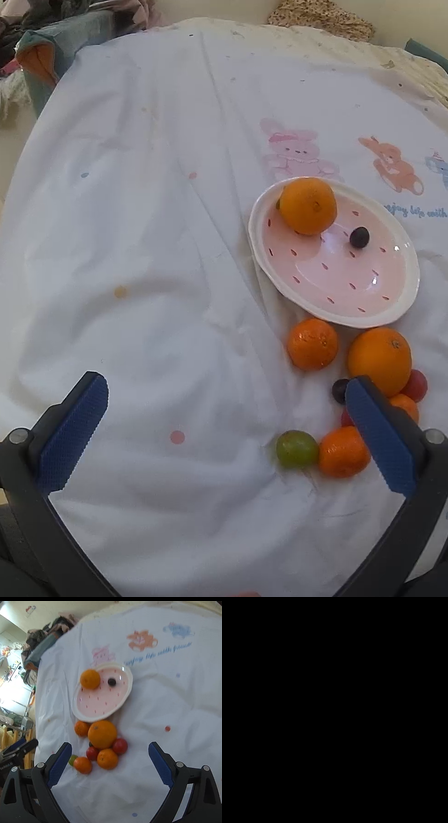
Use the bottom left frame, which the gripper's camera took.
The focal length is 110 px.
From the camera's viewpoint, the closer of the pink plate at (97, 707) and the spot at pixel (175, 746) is the spot at pixel (175, 746).
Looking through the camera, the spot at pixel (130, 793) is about 147 millimetres away.
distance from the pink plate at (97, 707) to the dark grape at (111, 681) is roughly 80 millimetres
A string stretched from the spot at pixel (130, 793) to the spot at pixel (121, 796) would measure 20 millimetres.
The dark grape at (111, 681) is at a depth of 280 millimetres.
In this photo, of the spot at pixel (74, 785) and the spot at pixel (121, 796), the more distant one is the spot at pixel (74, 785).
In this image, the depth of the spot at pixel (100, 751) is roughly 210 millimetres.
